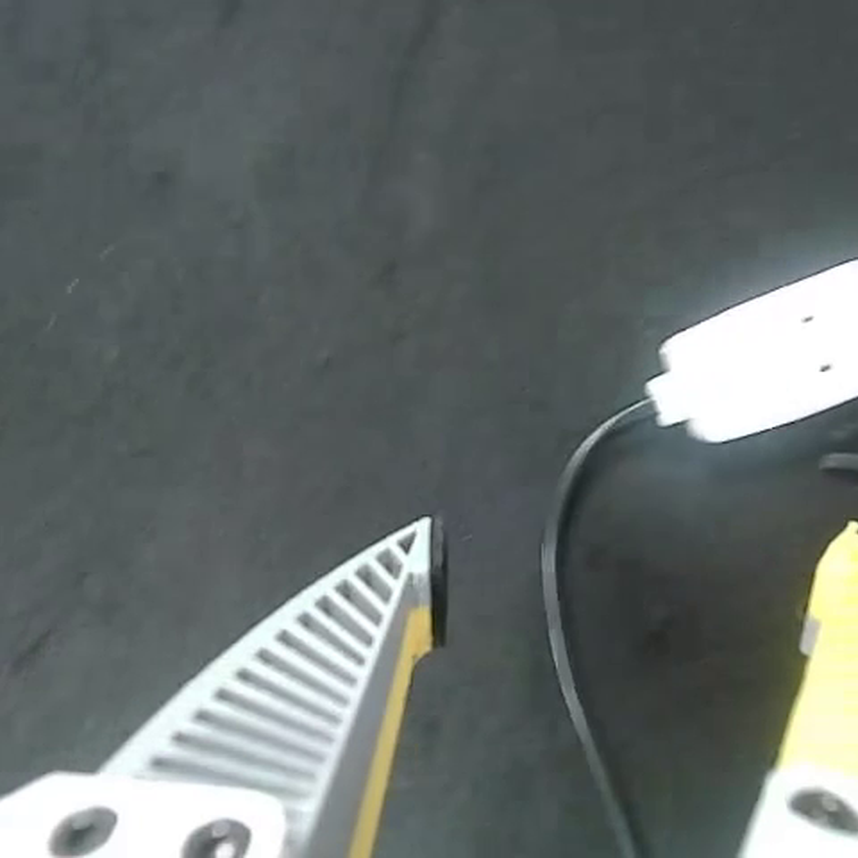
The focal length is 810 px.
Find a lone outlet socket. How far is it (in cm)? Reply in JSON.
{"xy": [787, 349], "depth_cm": 18.3}
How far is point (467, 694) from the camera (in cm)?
18.4
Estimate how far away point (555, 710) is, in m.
0.184
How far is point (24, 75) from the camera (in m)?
0.211
